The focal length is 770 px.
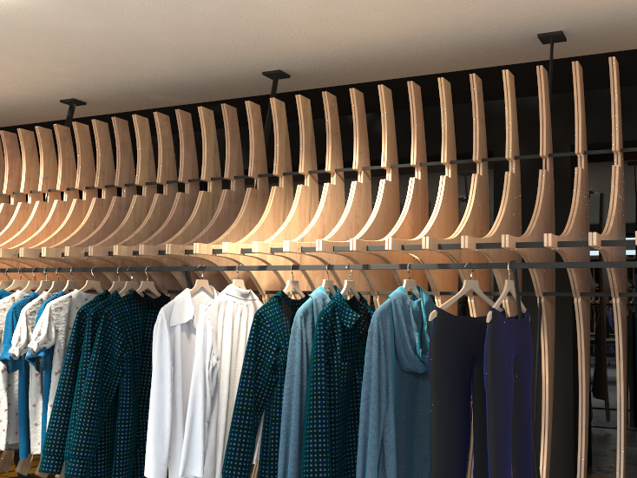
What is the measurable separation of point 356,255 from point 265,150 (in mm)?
1272

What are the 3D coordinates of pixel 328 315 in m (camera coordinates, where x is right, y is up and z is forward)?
(0.05, -0.35, 3.54)

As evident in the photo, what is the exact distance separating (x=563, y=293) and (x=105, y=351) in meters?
2.38

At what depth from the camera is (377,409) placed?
331 centimetres

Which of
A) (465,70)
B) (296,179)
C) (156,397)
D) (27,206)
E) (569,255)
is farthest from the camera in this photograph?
(296,179)

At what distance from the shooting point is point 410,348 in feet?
11.4

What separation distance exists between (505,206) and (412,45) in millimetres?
1209

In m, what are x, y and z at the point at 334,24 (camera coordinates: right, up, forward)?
(0.09, 1.18, 4.22)

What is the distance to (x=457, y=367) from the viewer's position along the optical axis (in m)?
3.34

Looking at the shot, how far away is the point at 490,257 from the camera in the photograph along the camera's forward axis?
366 centimetres

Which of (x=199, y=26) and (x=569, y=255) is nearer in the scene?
(x=569, y=255)

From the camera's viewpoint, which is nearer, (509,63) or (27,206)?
(509,63)

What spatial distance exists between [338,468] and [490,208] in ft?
11.2

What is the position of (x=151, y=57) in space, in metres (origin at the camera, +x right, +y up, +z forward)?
(-1.05, 1.14, 4.91)

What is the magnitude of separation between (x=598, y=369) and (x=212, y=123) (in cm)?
347

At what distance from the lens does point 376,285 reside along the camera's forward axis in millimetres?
4242

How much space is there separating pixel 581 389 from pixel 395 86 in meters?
2.85

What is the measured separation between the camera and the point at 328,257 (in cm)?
415

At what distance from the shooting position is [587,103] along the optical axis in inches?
225

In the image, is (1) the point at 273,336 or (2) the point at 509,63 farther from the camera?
(2) the point at 509,63

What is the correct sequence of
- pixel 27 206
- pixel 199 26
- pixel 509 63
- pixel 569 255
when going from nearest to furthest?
1. pixel 569 255
2. pixel 199 26
3. pixel 509 63
4. pixel 27 206

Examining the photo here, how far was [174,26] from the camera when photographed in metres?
4.34

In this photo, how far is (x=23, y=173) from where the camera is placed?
230 inches
